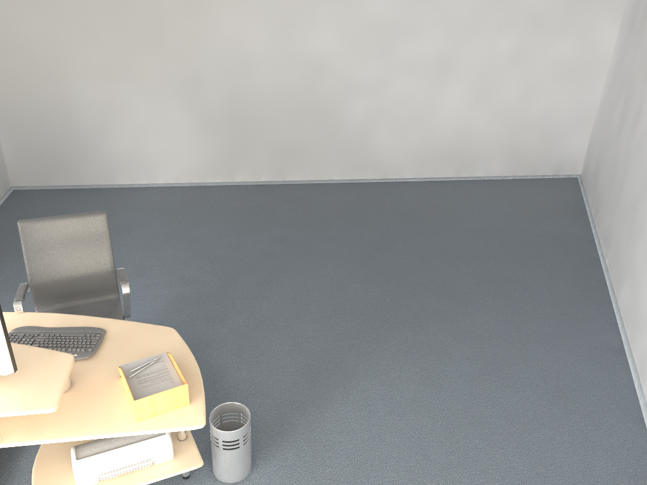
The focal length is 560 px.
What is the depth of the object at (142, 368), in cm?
250.2
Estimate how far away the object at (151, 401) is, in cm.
247.2
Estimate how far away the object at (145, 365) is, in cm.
252.8
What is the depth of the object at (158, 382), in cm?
244.6
